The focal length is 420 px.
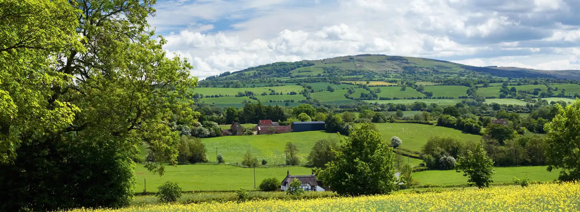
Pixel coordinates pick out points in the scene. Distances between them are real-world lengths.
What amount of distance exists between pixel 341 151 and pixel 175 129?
46.6 ft

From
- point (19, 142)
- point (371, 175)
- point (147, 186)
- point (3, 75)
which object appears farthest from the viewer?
point (147, 186)

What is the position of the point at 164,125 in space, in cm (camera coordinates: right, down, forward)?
(-710, 109, 2372)

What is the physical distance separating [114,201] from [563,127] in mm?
36990

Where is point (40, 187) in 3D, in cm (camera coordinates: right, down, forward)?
(-1334, 432, 2239)

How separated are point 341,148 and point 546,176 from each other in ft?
181

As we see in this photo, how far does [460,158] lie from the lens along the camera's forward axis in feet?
135

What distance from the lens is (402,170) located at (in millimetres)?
69375

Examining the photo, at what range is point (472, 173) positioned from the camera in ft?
130

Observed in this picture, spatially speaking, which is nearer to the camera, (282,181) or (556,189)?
(556,189)

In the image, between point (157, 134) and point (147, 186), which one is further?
point (147, 186)

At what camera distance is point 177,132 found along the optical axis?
2445 centimetres

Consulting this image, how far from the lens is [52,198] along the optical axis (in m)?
22.6

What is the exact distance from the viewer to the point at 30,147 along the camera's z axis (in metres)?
22.4

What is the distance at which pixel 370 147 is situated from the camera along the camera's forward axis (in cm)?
3353

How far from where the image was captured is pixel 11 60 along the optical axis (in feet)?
49.1

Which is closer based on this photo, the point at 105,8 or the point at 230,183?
the point at 105,8

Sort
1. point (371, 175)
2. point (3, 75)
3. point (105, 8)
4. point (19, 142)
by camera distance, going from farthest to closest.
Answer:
point (371, 175), point (105, 8), point (19, 142), point (3, 75)

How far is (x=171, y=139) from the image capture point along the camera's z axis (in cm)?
2370

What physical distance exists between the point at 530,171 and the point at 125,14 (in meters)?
80.1

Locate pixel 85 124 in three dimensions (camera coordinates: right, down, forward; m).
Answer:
(-10.85, 0.97, 22.22)

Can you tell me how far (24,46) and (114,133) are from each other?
8267mm

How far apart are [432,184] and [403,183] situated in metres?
4.48
